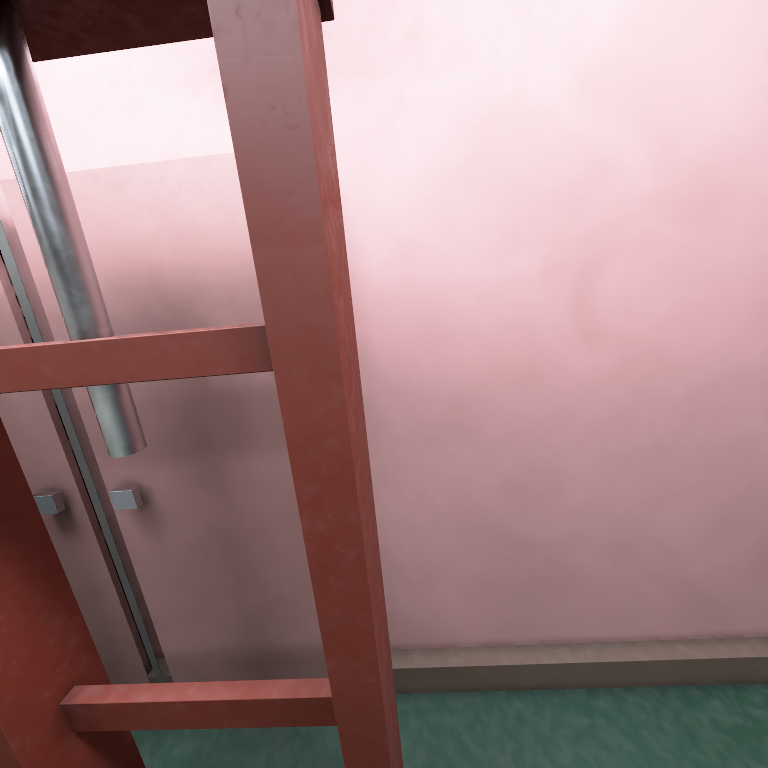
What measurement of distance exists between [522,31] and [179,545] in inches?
72.80

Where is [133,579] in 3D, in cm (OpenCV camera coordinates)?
(-100.6, 78.5, 124.8)

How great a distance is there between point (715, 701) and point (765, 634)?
1.106 ft

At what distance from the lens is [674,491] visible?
1081mm

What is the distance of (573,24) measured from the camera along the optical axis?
77.3 cm

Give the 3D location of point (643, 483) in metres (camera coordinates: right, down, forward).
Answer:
(0.899, 0.345, 1.077)

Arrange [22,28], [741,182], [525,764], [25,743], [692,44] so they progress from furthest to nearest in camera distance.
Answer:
[525,764], [741,182], [692,44], [25,743], [22,28]

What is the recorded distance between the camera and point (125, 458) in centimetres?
103.4

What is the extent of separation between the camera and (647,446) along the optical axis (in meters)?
1.04

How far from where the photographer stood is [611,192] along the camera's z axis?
0.86 m

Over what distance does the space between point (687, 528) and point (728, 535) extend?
15.2cm

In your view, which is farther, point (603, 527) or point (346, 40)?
point (603, 527)

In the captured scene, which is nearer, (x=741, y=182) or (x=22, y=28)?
(x=22, y=28)

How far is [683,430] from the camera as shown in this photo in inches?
40.35

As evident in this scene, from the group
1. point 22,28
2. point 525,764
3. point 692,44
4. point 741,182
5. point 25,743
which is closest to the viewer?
point 22,28

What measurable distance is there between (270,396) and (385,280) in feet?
1.64

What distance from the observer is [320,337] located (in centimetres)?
43.5

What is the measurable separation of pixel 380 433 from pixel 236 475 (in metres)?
0.50

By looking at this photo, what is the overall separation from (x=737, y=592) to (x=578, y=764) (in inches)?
33.51

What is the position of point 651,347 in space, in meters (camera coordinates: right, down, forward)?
(0.827, -0.113, 0.962)

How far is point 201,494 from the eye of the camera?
106.0cm

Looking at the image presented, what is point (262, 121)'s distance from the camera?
0.37 meters

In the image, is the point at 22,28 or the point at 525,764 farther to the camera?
the point at 525,764
